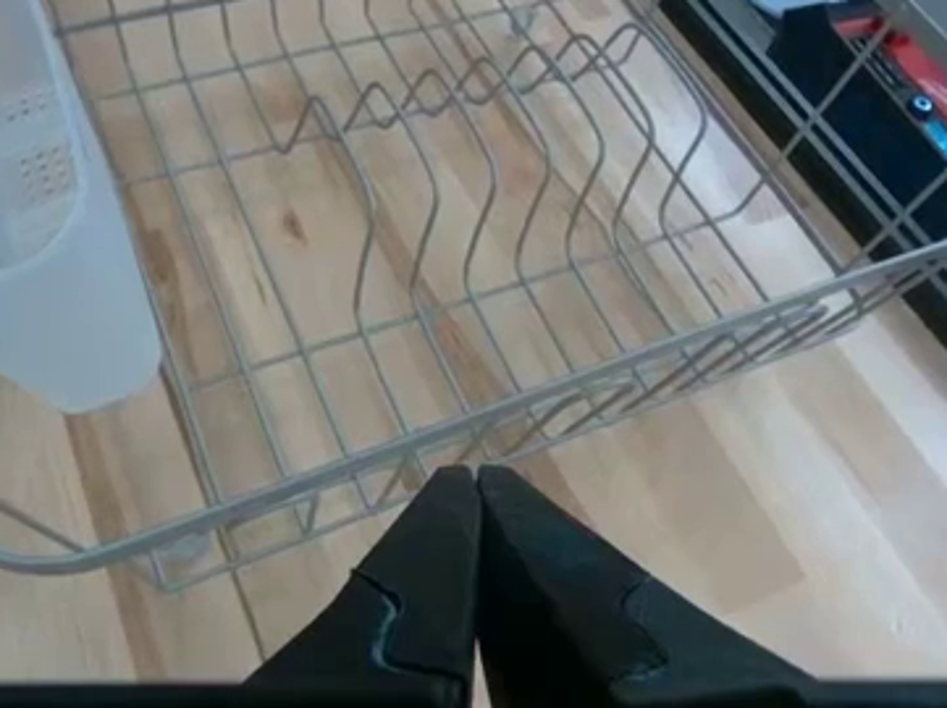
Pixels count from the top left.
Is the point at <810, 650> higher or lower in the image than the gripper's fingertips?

lower

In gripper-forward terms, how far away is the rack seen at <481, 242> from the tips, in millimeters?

328

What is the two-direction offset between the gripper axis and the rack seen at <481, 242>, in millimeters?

right: 21 / down: 43

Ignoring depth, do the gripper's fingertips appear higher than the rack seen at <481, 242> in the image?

no

